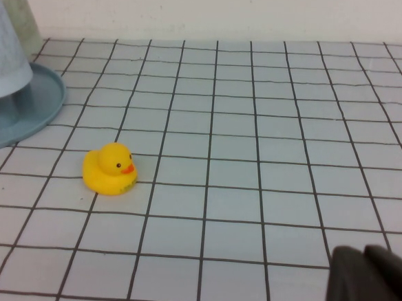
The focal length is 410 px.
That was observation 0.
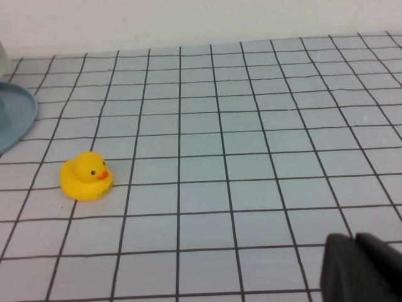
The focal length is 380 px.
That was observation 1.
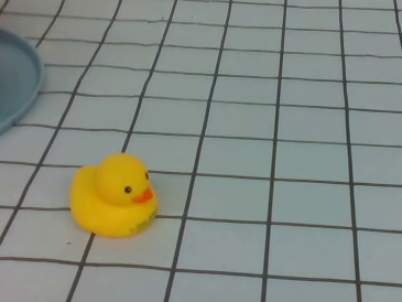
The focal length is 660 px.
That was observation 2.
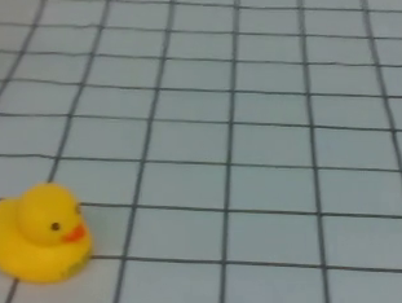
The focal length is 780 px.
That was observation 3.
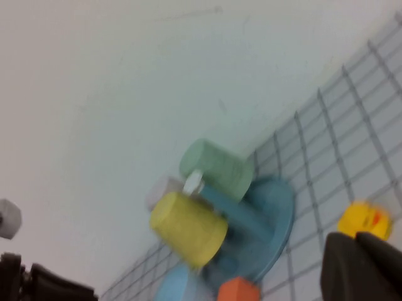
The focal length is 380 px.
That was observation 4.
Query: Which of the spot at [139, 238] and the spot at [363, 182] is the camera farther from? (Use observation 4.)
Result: spot at [139, 238]
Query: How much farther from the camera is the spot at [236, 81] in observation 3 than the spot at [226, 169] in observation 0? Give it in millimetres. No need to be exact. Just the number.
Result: 101
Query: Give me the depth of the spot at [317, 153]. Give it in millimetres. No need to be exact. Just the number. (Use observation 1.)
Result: 377
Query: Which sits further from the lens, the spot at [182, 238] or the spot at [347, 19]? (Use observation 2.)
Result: spot at [347, 19]
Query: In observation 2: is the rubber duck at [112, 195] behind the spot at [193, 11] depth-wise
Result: no
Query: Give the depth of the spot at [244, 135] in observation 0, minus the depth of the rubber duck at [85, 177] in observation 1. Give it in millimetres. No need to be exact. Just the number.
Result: 87
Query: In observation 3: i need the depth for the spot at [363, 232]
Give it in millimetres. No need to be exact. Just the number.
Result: 366
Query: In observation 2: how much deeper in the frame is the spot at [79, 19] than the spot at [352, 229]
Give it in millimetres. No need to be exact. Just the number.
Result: 175
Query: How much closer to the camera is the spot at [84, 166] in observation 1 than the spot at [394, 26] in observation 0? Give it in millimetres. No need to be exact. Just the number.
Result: 236
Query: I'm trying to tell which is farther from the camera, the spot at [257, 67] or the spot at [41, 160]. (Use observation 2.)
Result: spot at [257, 67]
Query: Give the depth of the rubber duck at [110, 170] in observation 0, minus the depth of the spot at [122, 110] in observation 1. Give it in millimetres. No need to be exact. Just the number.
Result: -110
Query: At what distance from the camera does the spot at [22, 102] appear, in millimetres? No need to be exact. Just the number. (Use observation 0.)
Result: 419
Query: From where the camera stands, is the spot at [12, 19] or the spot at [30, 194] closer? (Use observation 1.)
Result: spot at [30, 194]
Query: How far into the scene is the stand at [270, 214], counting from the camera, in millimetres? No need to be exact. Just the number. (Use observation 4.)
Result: 487
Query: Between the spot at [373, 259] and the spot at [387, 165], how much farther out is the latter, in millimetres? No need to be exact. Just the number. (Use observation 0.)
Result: 278
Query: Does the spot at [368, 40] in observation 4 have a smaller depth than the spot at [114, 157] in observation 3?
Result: no
